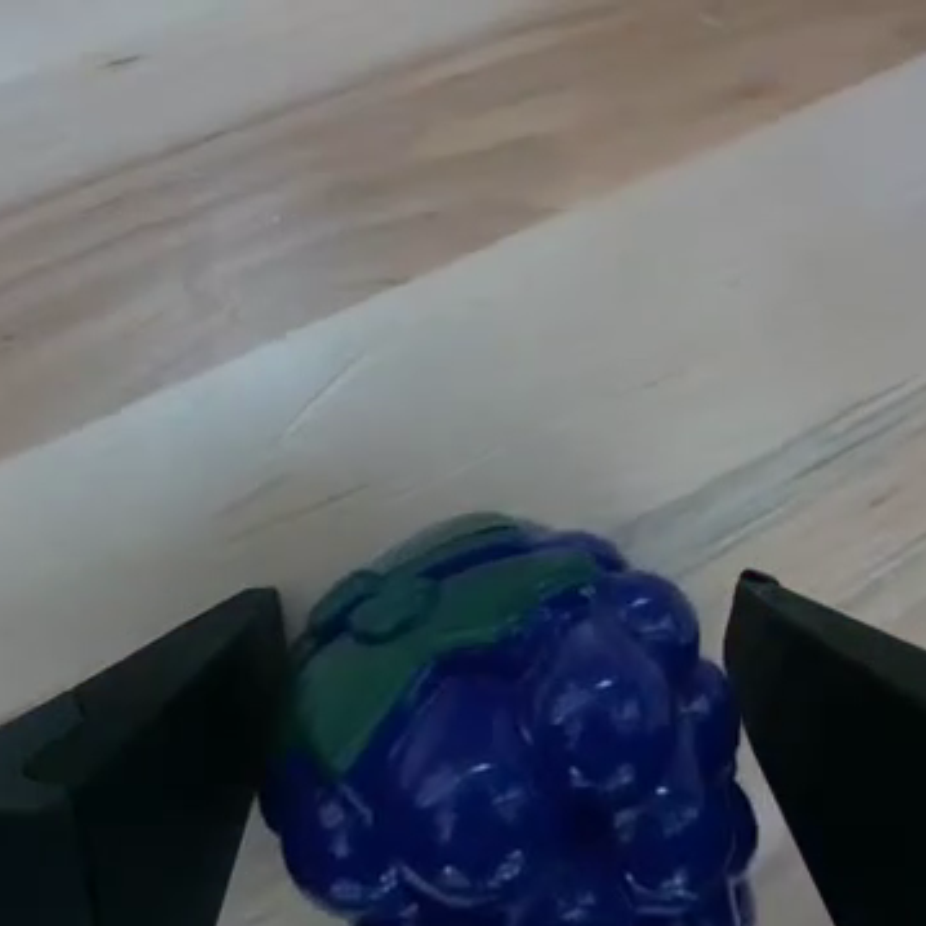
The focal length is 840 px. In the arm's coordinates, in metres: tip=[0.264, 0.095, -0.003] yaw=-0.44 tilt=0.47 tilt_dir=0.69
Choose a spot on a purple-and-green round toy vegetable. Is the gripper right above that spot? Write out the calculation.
Purple-and-green round toy vegetable: pixel (504, 795)
Going straight down, the gripper lands at: (495, 619)
Gap right in the picture ≈ -0.008 m
Gap up in the picture ≈ -0.015 m
Picture right, in the arm's axes = (cos(yaw), sin(yaw)) = (cos(-0.44), sin(-0.44)) = (0.905, -0.426)
Picture up, in the arm's axes = (-sin(yaw), cos(yaw)) = (0.426, 0.905)
Move = gap right · picture right + gap up · picture up = -0.008 · (0.905, -0.426) + (-0.015) · (0.426, 0.905) = (-0.014, -0.010) m
New position = tip + move = (0.264, 0.095) + (-0.014, -0.010) = (0.250, 0.085) m
Length of the move = √((-0.014)² + (-0.010)²) = 0.017 m
Lined up (within 0.02 m)? 0.017 < 0.02, so yes
